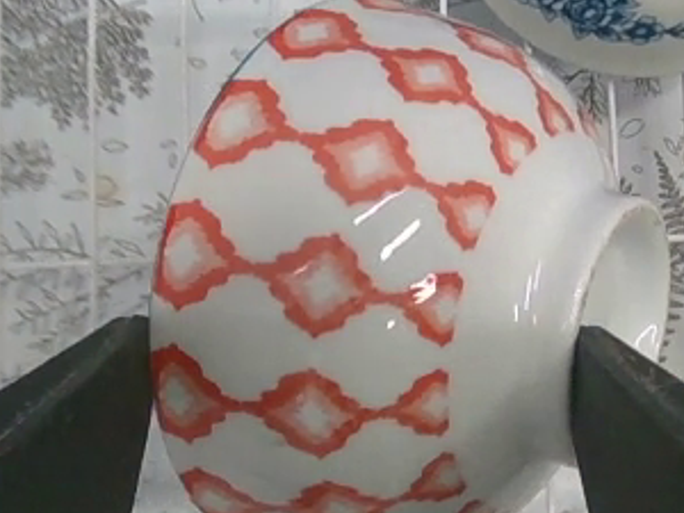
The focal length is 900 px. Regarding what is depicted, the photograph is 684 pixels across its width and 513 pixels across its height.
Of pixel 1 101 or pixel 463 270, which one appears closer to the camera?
pixel 463 270

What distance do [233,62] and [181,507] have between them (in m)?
0.151

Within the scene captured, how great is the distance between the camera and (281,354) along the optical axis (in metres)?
0.136

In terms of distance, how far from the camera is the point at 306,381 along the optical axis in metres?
0.137

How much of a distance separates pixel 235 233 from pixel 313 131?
20mm

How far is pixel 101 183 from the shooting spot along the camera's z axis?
30.1 centimetres

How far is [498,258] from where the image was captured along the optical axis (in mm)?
138

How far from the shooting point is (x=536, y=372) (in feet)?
0.457

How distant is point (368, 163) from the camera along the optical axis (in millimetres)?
138

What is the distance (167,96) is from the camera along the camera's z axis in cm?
30.5

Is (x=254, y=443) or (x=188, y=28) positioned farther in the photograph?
(x=188, y=28)

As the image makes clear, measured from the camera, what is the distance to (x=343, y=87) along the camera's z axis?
14.5cm

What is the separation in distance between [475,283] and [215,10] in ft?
0.670

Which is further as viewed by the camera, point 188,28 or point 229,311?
point 188,28

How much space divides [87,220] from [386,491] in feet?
0.617

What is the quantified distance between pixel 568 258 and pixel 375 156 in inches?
1.36

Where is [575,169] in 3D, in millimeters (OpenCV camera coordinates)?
(40, -15, 151)

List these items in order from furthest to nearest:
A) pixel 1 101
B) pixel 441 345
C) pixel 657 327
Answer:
pixel 1 101
pixel 657 327
pixel 441 345

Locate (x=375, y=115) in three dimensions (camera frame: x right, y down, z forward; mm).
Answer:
(5, -22, 142)

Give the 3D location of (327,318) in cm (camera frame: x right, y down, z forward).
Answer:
(-0.2, 0.9, 13.4)

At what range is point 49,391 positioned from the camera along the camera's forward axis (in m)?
0.111

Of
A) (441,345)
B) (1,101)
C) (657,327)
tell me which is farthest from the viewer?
(1,101)
